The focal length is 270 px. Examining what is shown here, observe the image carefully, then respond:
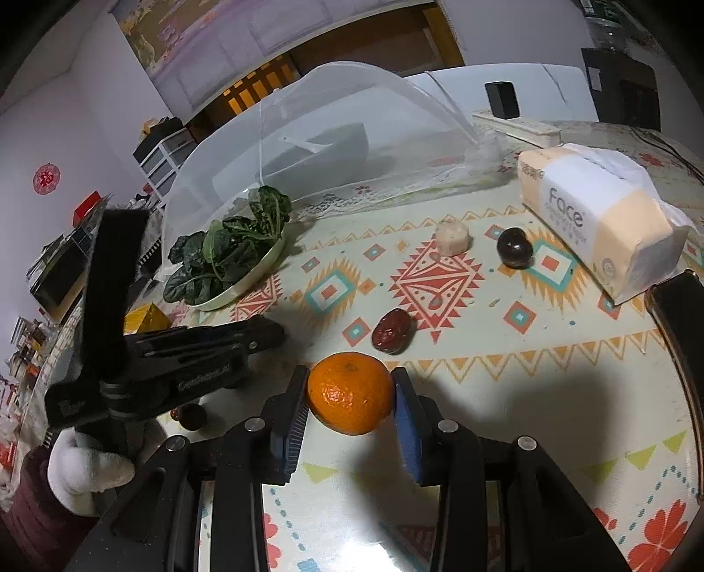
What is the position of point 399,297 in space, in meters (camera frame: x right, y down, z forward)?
(0.038, -0.005, 0.198)

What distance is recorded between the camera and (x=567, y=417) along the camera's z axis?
0.094 meters

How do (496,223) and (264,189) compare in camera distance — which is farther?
(264,189)

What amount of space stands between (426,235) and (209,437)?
0.842 ft

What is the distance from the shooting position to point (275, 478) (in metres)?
0.065

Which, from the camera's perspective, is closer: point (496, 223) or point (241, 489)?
point (241, 489)

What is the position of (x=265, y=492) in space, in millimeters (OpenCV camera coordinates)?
(-52, 118, 133)

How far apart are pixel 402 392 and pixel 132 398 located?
11.6 cm

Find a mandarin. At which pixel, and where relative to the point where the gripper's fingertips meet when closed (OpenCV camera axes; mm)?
[351,393], offset (0, -4, -33)

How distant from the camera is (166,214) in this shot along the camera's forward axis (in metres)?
0.471

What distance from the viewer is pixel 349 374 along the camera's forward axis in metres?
0.100

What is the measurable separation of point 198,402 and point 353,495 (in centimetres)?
16.8

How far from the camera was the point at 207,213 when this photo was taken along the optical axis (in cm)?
50.6

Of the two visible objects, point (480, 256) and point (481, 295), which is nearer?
point (481, 295)

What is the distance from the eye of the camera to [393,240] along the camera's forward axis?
0.249 metres

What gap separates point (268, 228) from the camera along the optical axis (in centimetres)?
30.4

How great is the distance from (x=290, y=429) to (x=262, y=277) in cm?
25.3

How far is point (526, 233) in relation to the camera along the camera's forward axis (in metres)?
0.183
